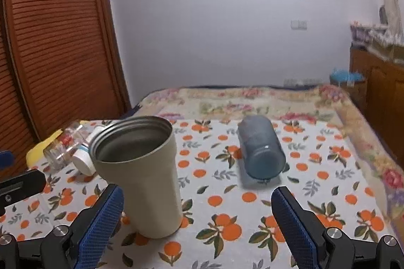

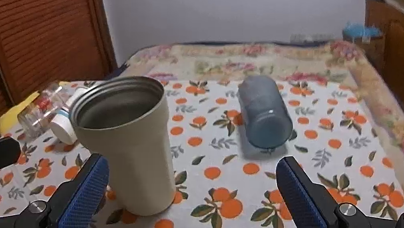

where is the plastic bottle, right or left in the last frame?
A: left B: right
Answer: B
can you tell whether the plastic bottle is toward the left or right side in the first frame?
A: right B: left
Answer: A
